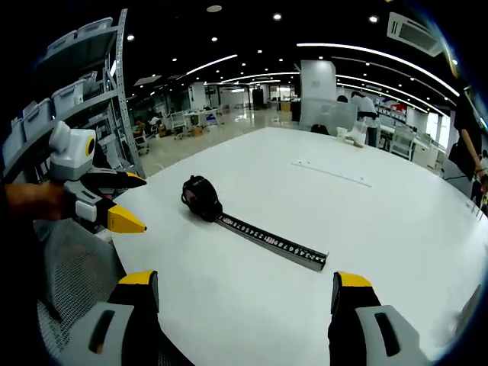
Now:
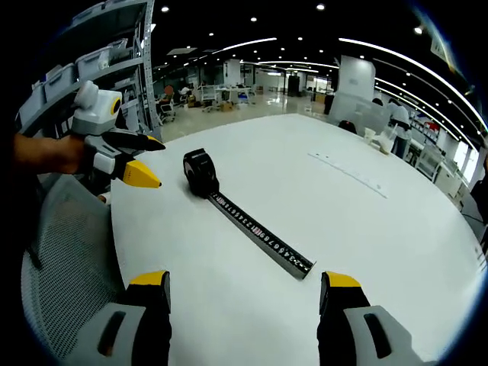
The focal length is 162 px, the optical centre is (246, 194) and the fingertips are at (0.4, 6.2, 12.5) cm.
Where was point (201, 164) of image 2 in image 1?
[203, 190]
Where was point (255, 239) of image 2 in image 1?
[270, 247]
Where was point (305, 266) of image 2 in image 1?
[321, 258]
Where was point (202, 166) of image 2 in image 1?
[203, 192]
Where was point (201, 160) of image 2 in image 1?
[202, 186]
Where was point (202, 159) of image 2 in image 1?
[203, 185]
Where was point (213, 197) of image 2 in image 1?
[219, 218]
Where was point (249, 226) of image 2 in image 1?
[262, 237]
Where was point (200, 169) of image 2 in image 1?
[203, 195]
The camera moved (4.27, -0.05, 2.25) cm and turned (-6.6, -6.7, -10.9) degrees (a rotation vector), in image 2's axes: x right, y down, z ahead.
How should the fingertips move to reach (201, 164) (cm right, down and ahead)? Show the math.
In image 1: (203, 190)
Lens distortion: small
Without the rotation = (203, 190) rotated by (6.6, 6.7, 10.9) degrees = (226, 165)
Disparity in x = 226 - 201 = 25 px
Pixels from centre = 226 - 246 = -20 px
Depth = (focal length × move right - pixels from centre × move ahead) / disparity = (162 × 4.27 - (-20) × 2.25) / 25 = (691.74 - (-45)) / 25 = 736.74 / 25 = 29.5 cm
Right of the camera ≈ -8.6 cm
Down from the camera ≈ -5.7 cm
Offset = (right, down, depth) - fingertips = (-8.6, -5.7, 29.5) - (0.4, 6.2, 12.5) = (-9.0, -11.9, 17.0) cm
Would the fingertips close on that exact spot? no
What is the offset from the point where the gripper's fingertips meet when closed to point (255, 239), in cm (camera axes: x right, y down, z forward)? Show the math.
In image 1: (270, 247)
Lens distortion: small
Without the rotation = (270, 247) rotated by (6.6, 6.7, 10.9) degrees = (280, 233)
Disparity in x = 280 - 255 = 25 px
Pixels from centre = 280 - 246 = 34 px
Depth = (focal length × move right - pixels from centre × move ahead) / disparity = (162 × 4.27 - 34 × 2.25) / 25 = (691.74 - 76.5) / 25 = 615.24 / 25 = 24.6 cm
Right of the camera ≈ 1.4 cm
Down from the camera ≈ 7.1 cm
Offset = (right, down, depth) - fingertips = (1.4, 7.1, 24.6) - (0.4, 6.2, 12.5) = (1.0, 0.9, 12.1) cm
Would the fingertips close on that exact spot? no
